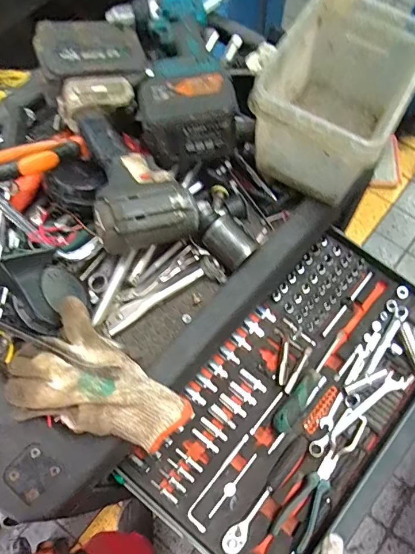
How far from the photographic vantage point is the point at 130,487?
0.57 m

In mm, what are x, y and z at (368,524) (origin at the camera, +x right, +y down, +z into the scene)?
(508, 777, 1164)

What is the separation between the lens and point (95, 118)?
0.51m

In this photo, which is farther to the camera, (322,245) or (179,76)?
(322,245)

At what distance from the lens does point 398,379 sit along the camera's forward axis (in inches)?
24.42

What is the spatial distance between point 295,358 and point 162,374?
257mm

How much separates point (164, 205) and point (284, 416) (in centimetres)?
34.2

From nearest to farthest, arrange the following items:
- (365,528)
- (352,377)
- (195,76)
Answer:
(195,76), (352,377), (365,528)

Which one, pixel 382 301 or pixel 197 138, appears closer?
pixel 197 138

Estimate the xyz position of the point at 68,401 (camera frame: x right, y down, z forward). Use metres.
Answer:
(-0.137, 0.124, 0.402)

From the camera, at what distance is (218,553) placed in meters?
0.53

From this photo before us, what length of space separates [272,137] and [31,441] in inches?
17.15

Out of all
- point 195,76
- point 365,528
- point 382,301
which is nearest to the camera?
point 195,76

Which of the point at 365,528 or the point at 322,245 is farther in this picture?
the point at 365,528

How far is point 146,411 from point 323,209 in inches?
13.77

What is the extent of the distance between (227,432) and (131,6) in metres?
0.61

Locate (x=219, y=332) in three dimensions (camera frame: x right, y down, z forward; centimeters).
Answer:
(1.5, 7.1, 50.8)

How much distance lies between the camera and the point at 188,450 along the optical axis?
0.60 metres

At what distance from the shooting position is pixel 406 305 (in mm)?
668

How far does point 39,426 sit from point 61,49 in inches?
16.46

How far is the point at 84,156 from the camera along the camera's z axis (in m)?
0.55

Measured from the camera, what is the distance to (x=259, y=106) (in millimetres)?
477

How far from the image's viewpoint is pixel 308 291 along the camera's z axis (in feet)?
2.28
